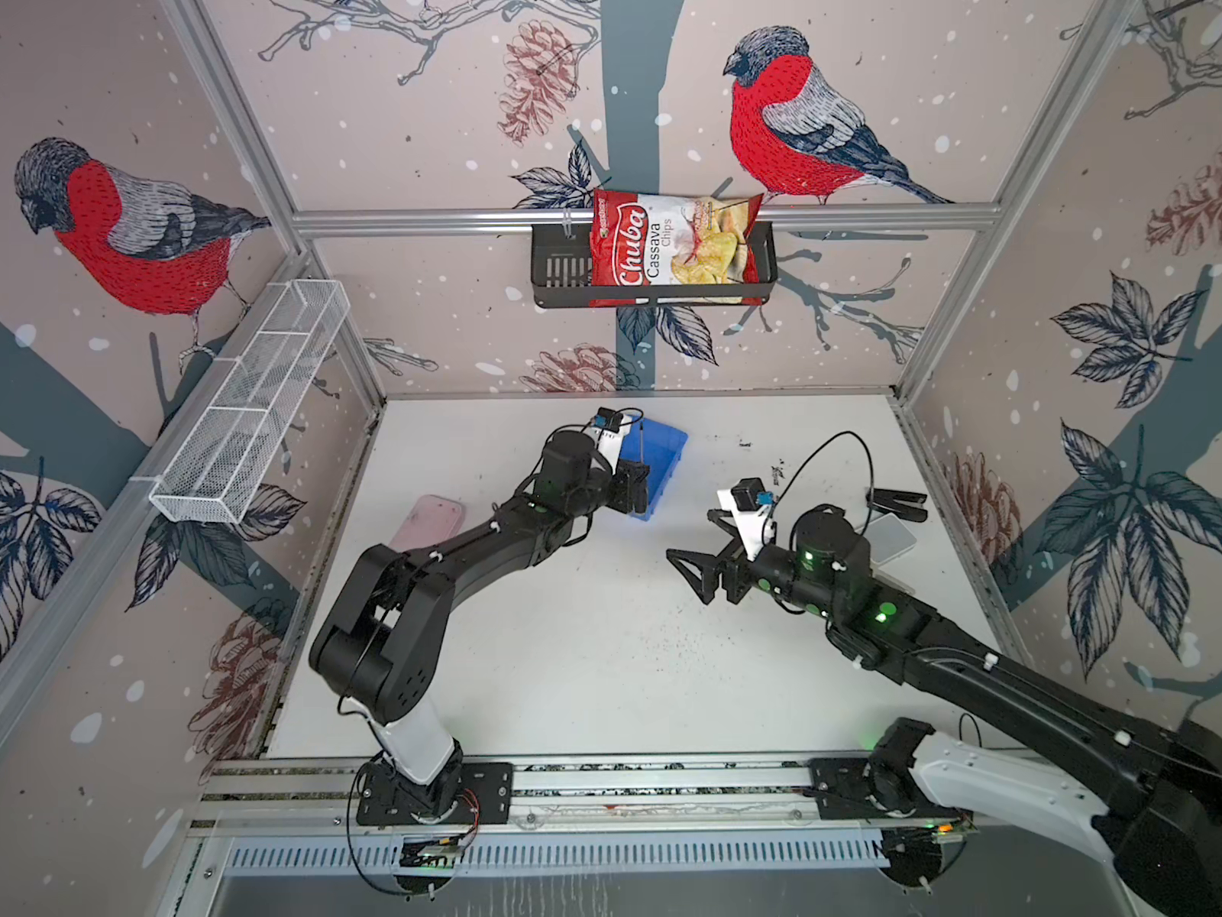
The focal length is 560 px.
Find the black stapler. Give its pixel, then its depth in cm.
(902, 504), 101.9 cm
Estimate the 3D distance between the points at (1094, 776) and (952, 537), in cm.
63.8
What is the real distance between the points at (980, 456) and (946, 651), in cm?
65.5
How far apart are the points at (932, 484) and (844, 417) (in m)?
0.218
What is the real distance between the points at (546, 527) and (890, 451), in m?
0.810
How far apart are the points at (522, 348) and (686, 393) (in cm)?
38.1
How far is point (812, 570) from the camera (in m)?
0.579
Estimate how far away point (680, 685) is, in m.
0.849
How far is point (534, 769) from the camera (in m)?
0.780
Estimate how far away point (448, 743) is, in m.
0.643
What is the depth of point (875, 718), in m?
0.814
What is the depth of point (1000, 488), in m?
0.971
